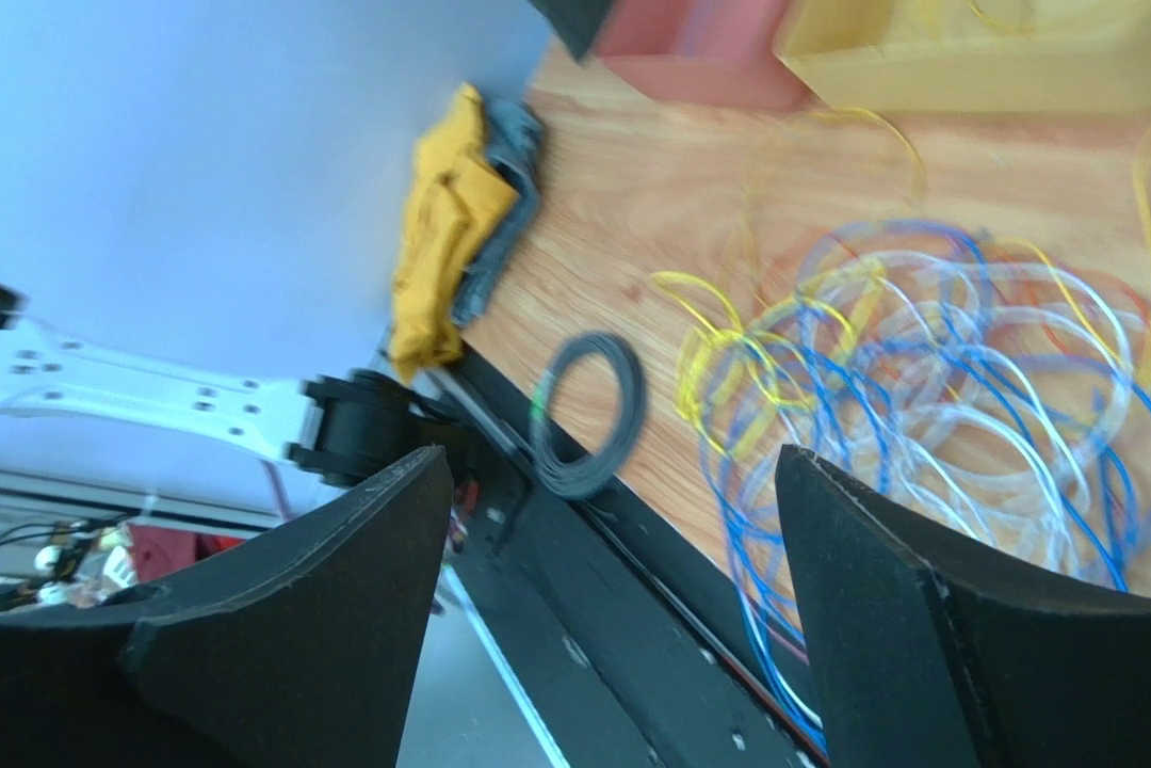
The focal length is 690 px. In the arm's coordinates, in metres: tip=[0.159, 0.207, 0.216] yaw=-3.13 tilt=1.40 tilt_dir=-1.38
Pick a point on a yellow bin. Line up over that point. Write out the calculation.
Yellow bin: pixel (884, 54)
Going straight down, the gripper lands at: (978, 574)
Offset right in the image ≈ 0.031 m (measured parallel to the ground, though from here the point appears left of the landing spot)
Offset up in the image ≈ 0.229 m
Image right, in the arm's axes = (cos(yaw), sin(yaw)) = (cos(-3.13), sin(-3.13)) = (-1.000, -0.012)
Image up, in the arm's axes = (-sin(yaw), cos(yaw)) = (0.012, -1.000)
Move = offset right × image right + offset up × image up = 0.031 × (-1.000, -0.012) + 0.229 × (0.012, -1.000) = (-0.028, -0.229) m
Goal = tip + move = (0.159, 0.207) + (-0.028, -0.229) = (0.131, -0.022) m
Distance to move = √((-0.028)² + (-0.229)²) = 0.231 m
Lined up before moving (within 0.02 m)? 0.231 ≥ 0.02, so no
